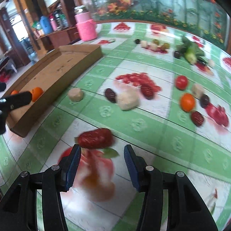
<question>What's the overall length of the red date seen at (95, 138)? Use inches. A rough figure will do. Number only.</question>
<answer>2</answer>
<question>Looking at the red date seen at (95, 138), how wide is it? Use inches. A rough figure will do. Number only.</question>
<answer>1</answer>
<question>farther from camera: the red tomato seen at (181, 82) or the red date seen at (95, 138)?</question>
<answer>red tomato</answer>
